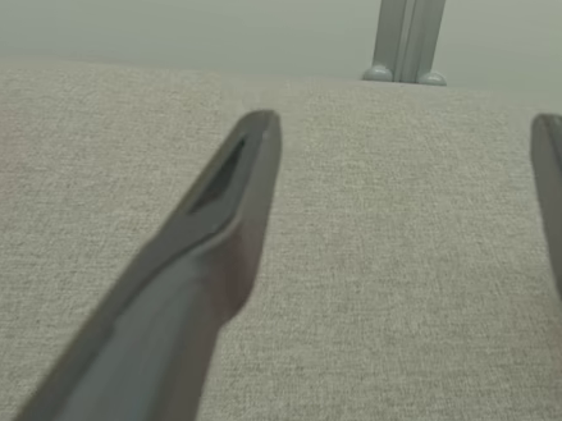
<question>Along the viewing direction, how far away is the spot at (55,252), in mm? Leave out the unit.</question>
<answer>294</answer>
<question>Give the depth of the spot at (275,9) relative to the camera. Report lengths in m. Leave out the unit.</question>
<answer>0.727</answer>
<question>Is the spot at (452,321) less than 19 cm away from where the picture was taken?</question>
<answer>no</answer>
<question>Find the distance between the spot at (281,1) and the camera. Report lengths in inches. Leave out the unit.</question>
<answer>28.4</answer>
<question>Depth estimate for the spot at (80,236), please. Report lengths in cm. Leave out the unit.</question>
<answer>30.1</answer>
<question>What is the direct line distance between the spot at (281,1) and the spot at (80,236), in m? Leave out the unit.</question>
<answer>0.499</answer>
